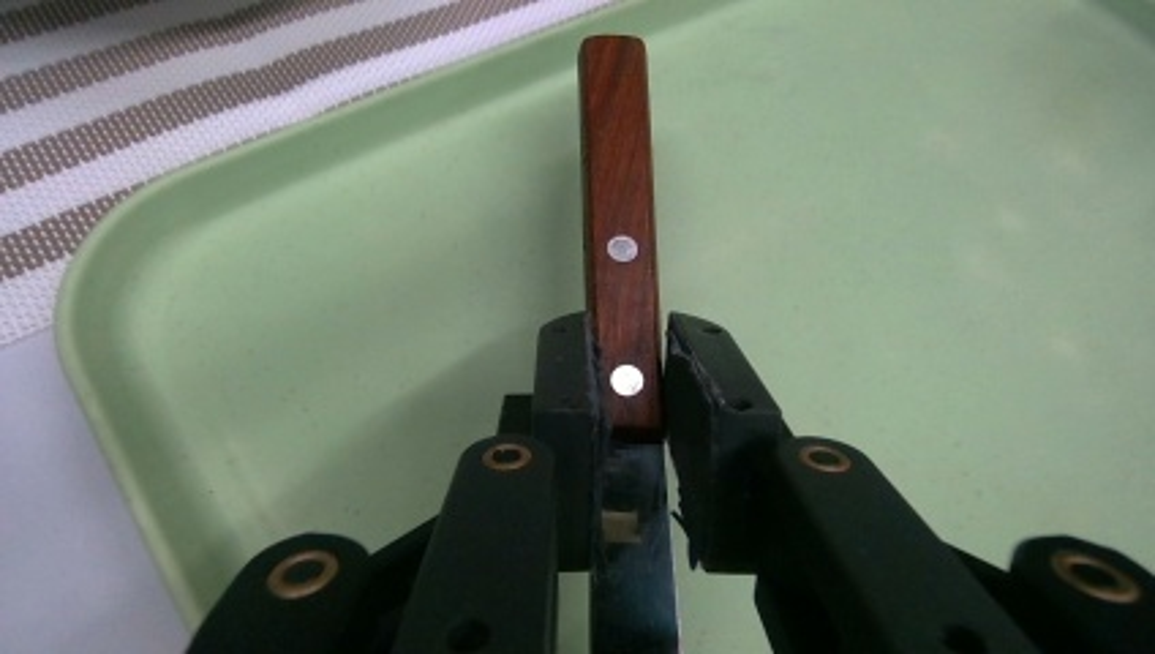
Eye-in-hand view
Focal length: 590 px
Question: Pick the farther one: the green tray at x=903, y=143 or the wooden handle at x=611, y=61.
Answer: Looks like the green tray.

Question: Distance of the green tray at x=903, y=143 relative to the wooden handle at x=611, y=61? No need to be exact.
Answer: ~12 cm

